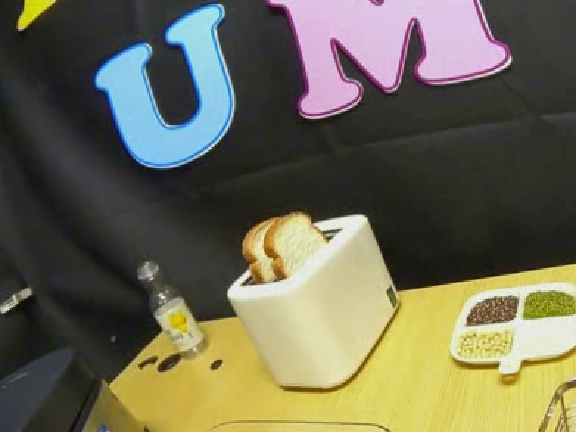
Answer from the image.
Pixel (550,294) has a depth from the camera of 51.4 cm.
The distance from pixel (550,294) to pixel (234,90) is 64.9 cm.
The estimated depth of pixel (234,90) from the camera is 83.2 cm.
